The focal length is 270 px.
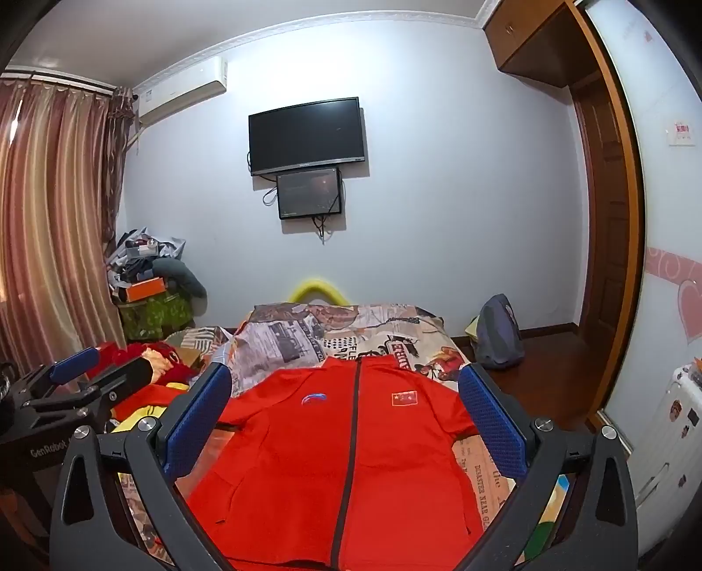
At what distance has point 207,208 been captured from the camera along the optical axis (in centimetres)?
170.3

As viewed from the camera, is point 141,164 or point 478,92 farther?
point 141,164

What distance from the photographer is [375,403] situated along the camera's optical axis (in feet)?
1.829

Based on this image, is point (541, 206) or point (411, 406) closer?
point (411, 406)

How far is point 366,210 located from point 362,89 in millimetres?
836

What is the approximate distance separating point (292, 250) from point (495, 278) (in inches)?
54.79

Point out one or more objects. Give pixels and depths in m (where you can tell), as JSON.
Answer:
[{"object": "comic-print sheet", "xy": [395, 338], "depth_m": 0.840}, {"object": "wardrobe", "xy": [658, 264]}, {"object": "backpack", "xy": [500, 334], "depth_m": 1.444}]

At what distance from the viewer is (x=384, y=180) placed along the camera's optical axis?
1552 millimetres

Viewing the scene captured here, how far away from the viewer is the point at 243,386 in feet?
2.514

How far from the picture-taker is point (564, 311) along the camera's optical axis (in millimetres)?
1631

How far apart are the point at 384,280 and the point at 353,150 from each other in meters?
0.838

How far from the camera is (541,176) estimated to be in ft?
4.600

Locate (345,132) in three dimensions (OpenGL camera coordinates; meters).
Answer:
(0.018, 0.948, -1.421)

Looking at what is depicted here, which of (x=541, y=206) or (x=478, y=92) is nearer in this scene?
(x=478, y=92)

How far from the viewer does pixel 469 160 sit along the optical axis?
145.0cm

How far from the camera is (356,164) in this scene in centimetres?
153.9

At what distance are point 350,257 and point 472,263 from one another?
81.2 cm

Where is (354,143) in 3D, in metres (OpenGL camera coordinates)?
(0.072, 0.875, -1.435)
